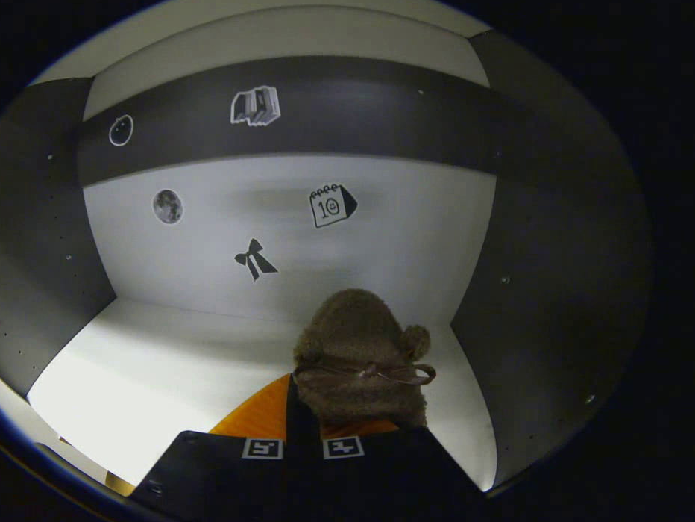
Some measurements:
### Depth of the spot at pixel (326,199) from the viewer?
201 mm.

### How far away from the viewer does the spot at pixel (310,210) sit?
205 mm.

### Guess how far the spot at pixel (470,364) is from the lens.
217 mm.

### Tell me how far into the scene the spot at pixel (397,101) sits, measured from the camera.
162 mm.

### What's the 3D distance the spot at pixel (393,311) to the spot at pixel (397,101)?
246 mm.

